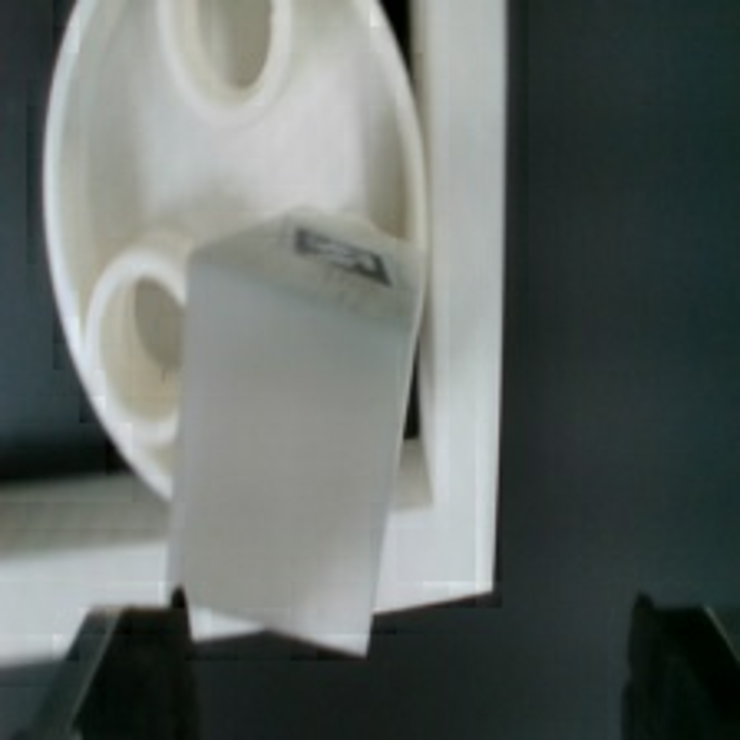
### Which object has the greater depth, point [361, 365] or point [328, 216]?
point [328, 216]

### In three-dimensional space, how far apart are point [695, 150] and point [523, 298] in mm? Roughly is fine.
66

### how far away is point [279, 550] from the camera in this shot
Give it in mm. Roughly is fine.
89

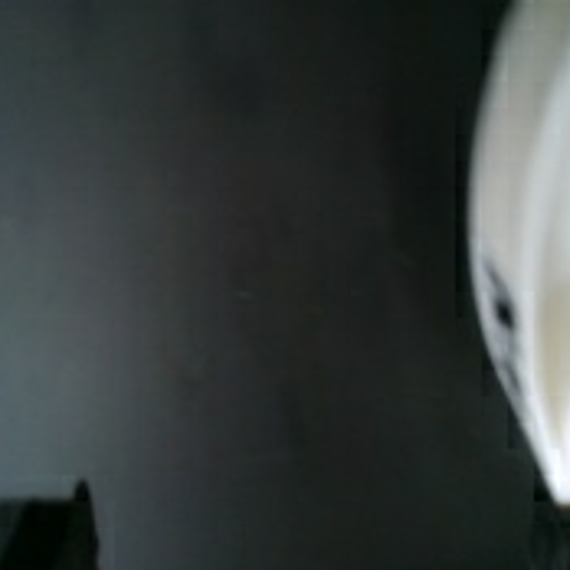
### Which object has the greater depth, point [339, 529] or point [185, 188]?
point [339, 529]

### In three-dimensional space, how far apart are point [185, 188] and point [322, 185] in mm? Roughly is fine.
39

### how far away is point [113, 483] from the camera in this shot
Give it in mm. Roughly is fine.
165

